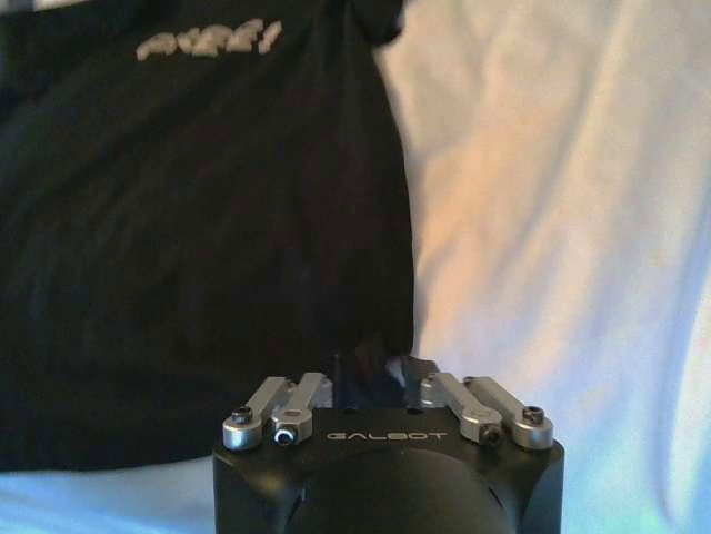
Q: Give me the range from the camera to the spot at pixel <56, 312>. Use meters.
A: 0.304 m
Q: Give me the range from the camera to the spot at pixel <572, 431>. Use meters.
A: 0.215 m
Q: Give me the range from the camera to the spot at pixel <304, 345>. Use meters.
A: 0.256 m
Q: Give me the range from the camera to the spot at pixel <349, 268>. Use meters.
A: 0.267 m
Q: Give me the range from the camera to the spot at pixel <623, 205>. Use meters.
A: 0.246 m
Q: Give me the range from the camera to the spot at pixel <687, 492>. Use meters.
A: 0.202 m
